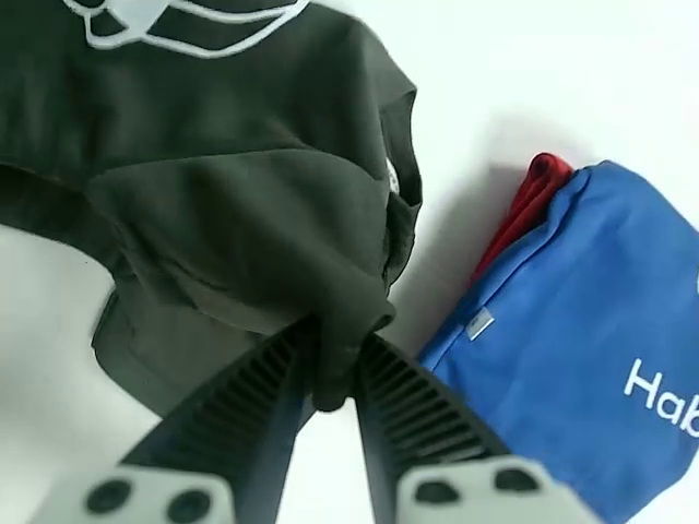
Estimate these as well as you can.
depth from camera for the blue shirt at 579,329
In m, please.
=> 0.236m or so.
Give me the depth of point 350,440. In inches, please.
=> The camera is 10.6in from point 350,440.
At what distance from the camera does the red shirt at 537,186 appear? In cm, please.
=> It's roughly 24.3cm from the lens.
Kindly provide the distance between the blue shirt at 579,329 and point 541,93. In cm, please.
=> I'd say 12.6cm.
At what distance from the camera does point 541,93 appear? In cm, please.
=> It's about 26.4cm away.
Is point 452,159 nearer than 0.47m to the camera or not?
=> Yes.
